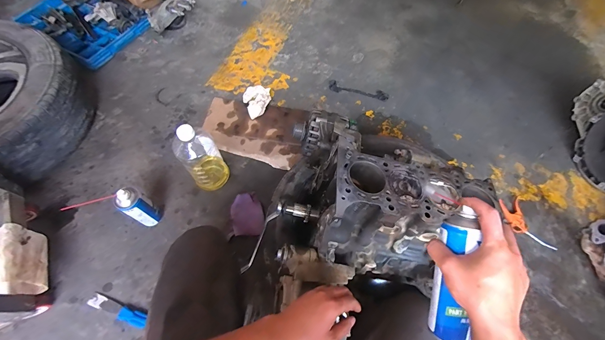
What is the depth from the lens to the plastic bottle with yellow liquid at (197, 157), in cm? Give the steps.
Opposite edges: (178, 126), (222, 186)
Physical size across the line of sight ≈ 22.0 cm
Size in the image = sqrt((222 - 178)^2 + (186 - 126)^2) = 74 px
Focal length ≈ 280 px
Distance from the camera = focal length * physical size / size in the image = 280 * 22.0 / 74 = 83.2 cm
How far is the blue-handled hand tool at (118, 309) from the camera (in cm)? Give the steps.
Opposite edges: (88, 300), (146, 323)
Physical size across the line of sight ≈ 16.7 cm
Size in the image = sqrt((146 - 88)^2 + (323 - 300)^2) = 62 px
Distance from the camera = focal length * physical size / size in the image = 280 * 16.7 / 62 = 75.4 cm
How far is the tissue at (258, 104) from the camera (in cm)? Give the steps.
Opposite edges: (256, 85), (256, 118)
Physical size across the line of sight ≈ 12.7 cm
Size in the image = 118 - 85 = 33 px
Distance from the camera = focal length * physical size / size in the image = 280 * 12.7 / 33 = 107.8 cm
